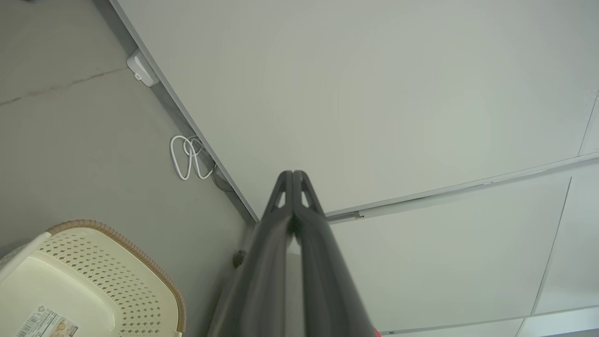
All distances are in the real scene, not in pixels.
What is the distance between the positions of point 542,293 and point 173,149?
1869 mm

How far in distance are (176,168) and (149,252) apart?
0.261m

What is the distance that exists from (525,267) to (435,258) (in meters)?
0.434

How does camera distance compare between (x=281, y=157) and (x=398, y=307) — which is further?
(x=398, y=307)

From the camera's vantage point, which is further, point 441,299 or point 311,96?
point 441,299

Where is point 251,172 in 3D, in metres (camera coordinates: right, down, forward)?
(-0.178, 0.043, 0.841)

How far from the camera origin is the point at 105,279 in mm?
403

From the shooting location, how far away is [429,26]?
0.550 m

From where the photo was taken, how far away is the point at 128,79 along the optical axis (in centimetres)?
63.2

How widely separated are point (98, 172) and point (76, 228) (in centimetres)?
24.5

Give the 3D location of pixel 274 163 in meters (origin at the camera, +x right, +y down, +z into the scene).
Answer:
(-0.087, 0.010, 0.809)

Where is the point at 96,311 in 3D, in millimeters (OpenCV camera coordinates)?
(-381, 285, 404)

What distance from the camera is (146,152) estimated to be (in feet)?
2.065

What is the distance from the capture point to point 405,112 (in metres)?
0.675

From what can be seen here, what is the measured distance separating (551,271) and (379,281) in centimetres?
80.2

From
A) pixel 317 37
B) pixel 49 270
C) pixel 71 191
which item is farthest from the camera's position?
pixel 317 37

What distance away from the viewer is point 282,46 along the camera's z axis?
60.0 cm

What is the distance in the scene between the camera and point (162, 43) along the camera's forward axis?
0.612m

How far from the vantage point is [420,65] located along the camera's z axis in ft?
1.972

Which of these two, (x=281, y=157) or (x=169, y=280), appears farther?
(x=281, y=157)

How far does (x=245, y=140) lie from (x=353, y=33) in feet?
1.474

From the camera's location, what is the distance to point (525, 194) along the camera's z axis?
0.793 meters

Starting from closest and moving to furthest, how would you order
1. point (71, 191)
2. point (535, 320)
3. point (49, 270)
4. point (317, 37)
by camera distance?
point (49, 270) → point (71, 191) → point (317, 37) → point (535, 320)
